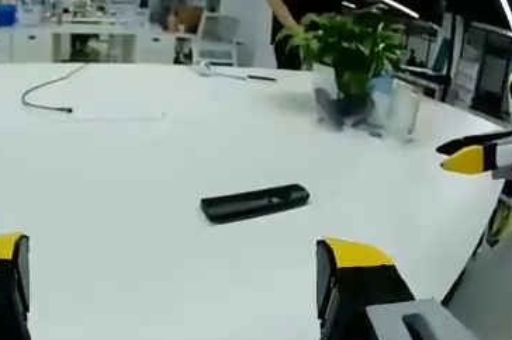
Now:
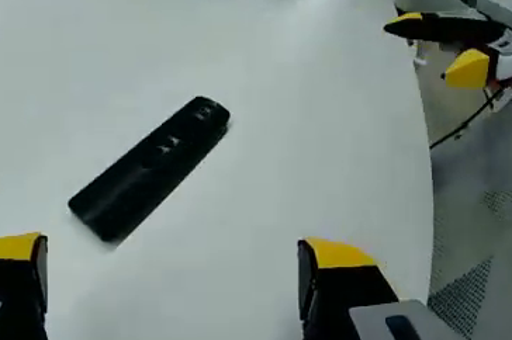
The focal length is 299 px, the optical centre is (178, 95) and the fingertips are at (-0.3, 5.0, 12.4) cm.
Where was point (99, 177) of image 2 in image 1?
[224, 196]
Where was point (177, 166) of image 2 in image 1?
[269, 208]
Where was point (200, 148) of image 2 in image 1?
[286, 206]
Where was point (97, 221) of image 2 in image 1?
[212, 214]
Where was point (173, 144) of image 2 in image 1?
[272, 199]
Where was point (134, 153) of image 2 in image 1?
[247, 194]
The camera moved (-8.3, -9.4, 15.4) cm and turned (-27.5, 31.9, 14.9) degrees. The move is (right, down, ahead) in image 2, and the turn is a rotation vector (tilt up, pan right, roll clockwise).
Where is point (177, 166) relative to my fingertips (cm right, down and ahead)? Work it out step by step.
In image 1: (269, 208)
Lens distortion: too large to triangulate
Estimated depth ~ 21.0 cm
Right of the camera = (x - centre x) * depth / focal length = (177 - 178) * 21.0 / 299 = -0.1 cm
Down from the camera = (y - centre y) * depth / focal length = (166 - 95) * 21.0 / 299 = 5.0 cm
From the fingertips = (right, down, depth) - fingertips = (-0.1, 5.0, 21.0) - (-0.3, 5.0, 12.4) = (0.2, 0.0, 8.6) cm
If I closed now, would that point be between the fingertips? no
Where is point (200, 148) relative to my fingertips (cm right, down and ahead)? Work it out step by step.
In image 1: (286, 206)
Lens distortion: too large to triangulate
Estimated depth ~ 22.9 cm
Right of the camera = (x - centre x) * depth / focal length = (200 - 178) * 22.9 / 299 = 1.7 cm
Down from the camera = (y - centre y) * depth / focal length = (148 - 95) * 22.9 / 299 = 4.1 cm
From the fingertips = (right, down, depth) - fingertips = (1.7, 4.1, 22.9) - (-0.3, 5.0, 12.4) = (2.0, -0.9, 10.5) cm
If I closed now, would that point be between the fingertips? no
